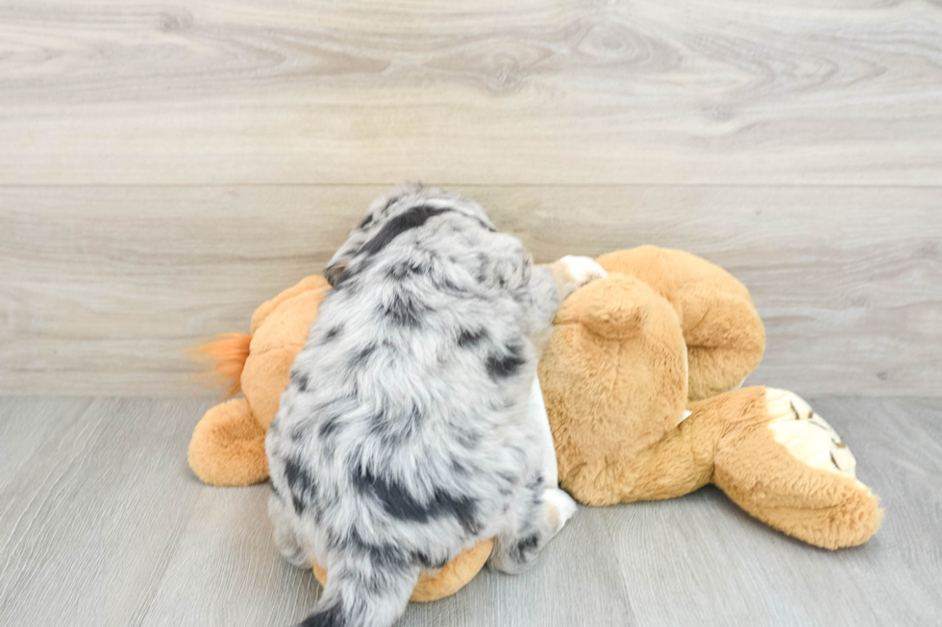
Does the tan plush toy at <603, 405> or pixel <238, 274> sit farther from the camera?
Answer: Pixel <238, 274> is deeper.
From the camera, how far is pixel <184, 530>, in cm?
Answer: Close to 52.6 centimeters.
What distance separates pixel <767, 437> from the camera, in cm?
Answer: About 50.8 centimeters.
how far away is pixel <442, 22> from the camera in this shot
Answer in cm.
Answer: 54.7 centimeters, roughly.
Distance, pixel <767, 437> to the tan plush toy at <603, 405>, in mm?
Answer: Approximately 105 millimeters.
